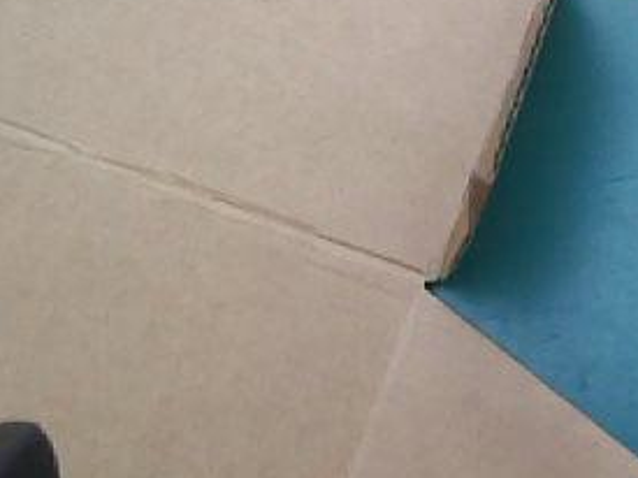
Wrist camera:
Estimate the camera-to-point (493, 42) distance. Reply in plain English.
Approximately 307 millimetres.
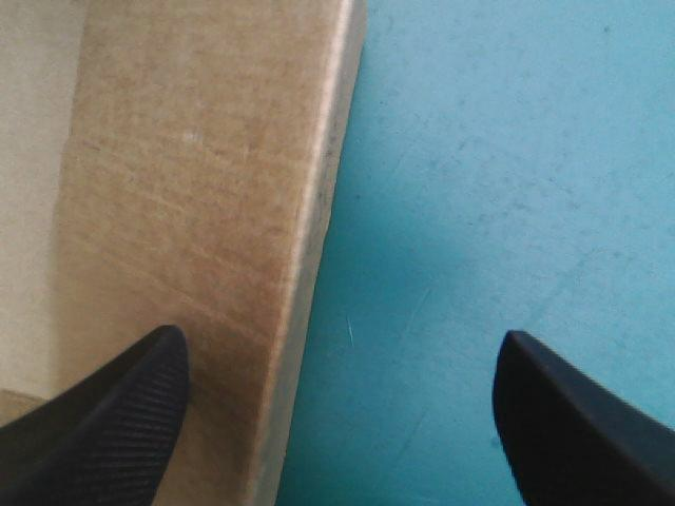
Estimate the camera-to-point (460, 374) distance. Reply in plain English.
Approximately 215 millimetres.
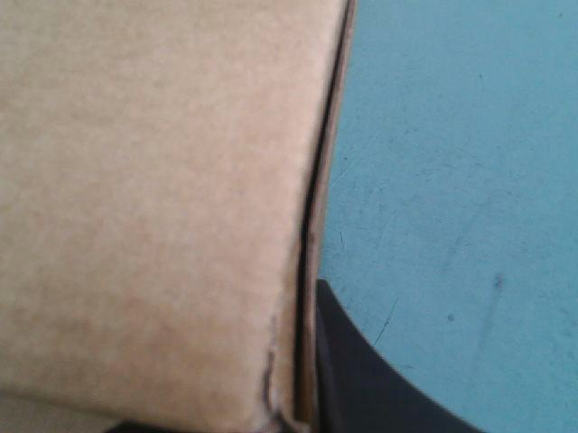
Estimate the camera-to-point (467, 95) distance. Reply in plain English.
Approximately 310 millimetres.
